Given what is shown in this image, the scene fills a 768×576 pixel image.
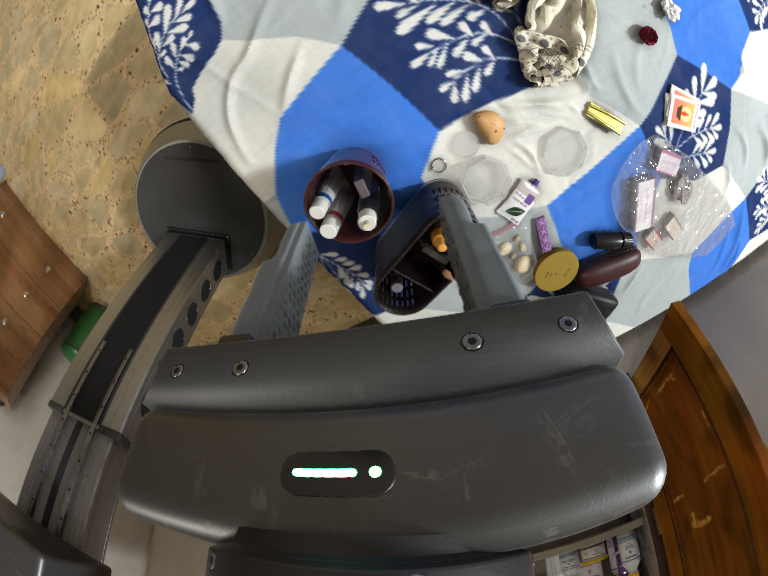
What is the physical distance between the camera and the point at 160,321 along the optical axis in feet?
1.970

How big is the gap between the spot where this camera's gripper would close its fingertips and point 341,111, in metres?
0.314

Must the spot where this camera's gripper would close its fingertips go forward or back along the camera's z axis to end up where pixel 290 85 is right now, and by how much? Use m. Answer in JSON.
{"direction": "forward", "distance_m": 0.201}

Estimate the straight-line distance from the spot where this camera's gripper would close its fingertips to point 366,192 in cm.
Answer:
22.8

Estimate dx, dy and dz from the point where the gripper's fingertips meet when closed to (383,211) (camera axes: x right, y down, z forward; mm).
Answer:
(3, -67, 249)

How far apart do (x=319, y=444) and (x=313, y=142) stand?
43.7cm

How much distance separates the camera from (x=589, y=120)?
0.371 m

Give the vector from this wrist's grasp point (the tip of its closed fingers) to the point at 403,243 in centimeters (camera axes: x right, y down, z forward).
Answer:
(2.9, -2.8, 26.3)

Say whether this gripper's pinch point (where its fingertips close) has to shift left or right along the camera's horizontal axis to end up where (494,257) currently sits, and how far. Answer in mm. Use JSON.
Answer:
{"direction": "right", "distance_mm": 40}

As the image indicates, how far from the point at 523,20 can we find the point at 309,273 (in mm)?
432

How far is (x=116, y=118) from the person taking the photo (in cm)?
79.2

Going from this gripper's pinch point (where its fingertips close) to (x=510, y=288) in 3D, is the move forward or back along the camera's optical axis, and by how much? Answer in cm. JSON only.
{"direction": "back", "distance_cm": 6.4}

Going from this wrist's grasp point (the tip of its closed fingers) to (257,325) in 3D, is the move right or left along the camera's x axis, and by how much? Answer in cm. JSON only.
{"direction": "left", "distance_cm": 3.6}

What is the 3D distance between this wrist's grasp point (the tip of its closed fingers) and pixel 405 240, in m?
0.265

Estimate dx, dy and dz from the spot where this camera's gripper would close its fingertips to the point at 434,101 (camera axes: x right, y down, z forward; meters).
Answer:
(0.071, -0.218, 0.223)

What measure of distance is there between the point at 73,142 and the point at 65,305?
85.0cm

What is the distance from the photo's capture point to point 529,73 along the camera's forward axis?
32.4 centimetres

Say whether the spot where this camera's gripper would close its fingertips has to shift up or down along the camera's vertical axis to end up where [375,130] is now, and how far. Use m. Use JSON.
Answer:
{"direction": "up", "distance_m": 0.185}

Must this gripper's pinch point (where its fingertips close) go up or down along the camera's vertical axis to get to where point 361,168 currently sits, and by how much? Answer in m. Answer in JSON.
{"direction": "up", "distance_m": 0.120}

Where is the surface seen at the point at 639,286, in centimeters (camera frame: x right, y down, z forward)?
(59.5, -0.4, 58.2)
